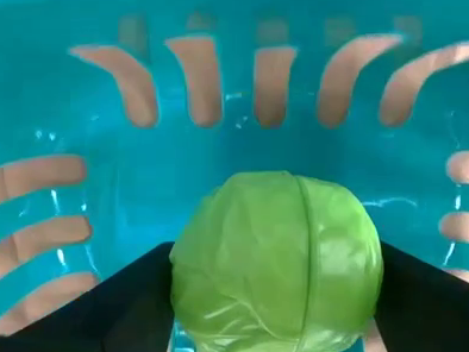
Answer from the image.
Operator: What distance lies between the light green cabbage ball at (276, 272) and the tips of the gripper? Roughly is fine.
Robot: Around 3 cm
